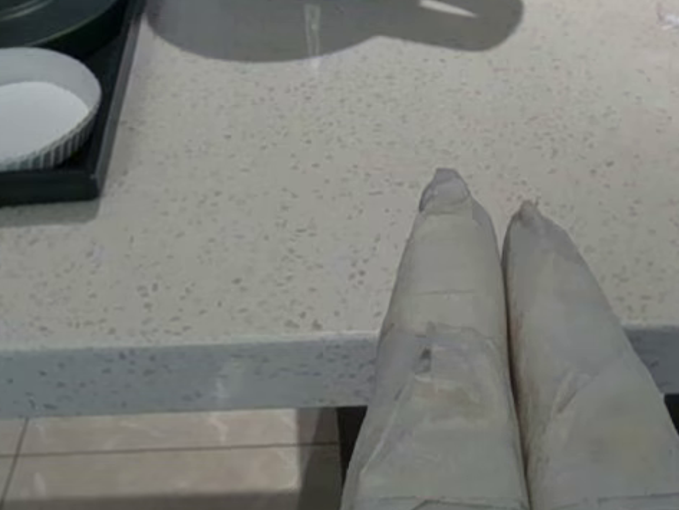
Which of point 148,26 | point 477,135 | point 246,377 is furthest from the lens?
point 148,26

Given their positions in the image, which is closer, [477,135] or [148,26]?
[477,135]

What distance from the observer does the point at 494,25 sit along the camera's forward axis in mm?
500

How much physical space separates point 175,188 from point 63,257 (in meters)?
0.057

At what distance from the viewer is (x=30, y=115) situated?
0.425 meters

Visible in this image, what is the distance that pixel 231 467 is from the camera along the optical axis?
1357 millimetres

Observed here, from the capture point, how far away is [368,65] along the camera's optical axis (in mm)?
475

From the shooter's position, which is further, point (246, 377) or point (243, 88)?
point (243, 88)

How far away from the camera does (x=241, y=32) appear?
0.505m

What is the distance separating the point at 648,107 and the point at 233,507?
101.5 cm

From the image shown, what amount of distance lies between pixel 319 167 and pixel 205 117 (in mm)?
69

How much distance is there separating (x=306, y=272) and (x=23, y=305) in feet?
0.347

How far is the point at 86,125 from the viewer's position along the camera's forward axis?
0.415 meters

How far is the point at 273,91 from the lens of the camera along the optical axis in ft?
1.508

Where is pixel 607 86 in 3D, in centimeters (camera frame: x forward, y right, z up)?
(45.0, 13.4, 8.2)

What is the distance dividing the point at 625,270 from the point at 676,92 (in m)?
0.136

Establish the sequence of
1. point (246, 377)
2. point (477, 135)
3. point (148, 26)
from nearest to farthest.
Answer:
1. point (246, 377)
2. point (477, 135)
3. point (148, 26)

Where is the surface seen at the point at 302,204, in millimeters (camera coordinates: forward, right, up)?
(393, -13, 21)

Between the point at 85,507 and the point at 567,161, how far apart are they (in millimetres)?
1095

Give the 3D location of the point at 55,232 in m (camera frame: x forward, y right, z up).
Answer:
(0.388, -0.113, 0.009)

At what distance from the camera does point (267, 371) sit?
0.344 metres

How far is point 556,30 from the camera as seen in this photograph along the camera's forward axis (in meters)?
0.492
